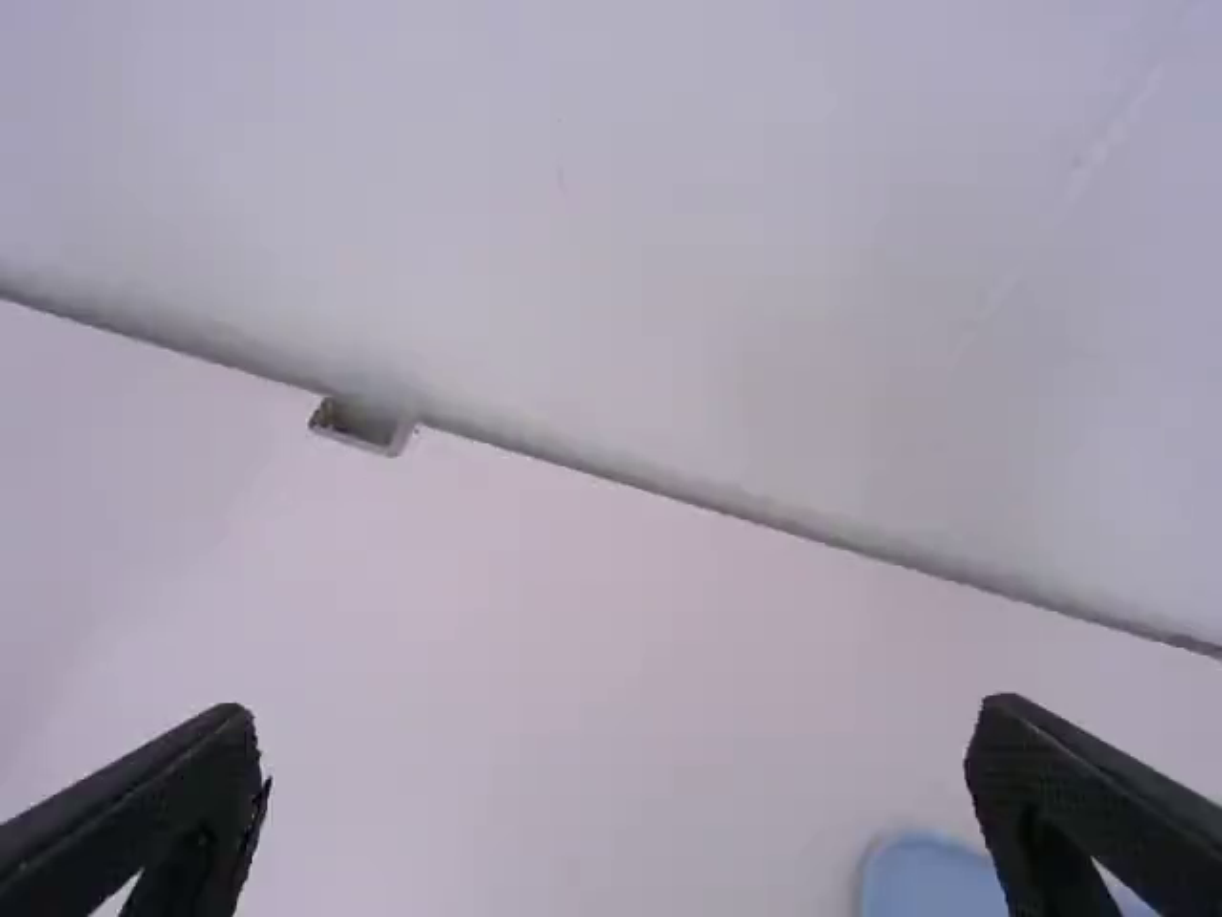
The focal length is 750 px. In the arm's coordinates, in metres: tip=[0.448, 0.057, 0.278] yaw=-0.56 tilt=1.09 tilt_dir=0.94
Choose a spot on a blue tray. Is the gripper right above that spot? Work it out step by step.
Blue tray: pixel (927, 881)
Spot straight below the gripper: below the image
Error right in the image ≈ 0.195 m
Error up in the image ≈ 0.023 m
Image right, in the arm's axes = (cos(yaw), sin(yaw)) = (cos(-0.56), sin(-0.56)) = (0.847, -0.531)
Image up, in the arm's axes = (-sin(yaw), cos(yaw)) = (0.531, 0.847)
Move = error right · image right + error up · image up = 0.195 · (0.847, -0.531) + 0.023 · (0.531, 0.847) = (0.177, -0.084) m
New position = tip + move = (0.448, 0.057) + (0.177, -0.084) = (0.625, -0.027) m
Distance to move = √(0.177² + (-0.084)²) = 0.196 m
Lined up (within 0.02 m)? 0.196 ≥ 0.02, so no
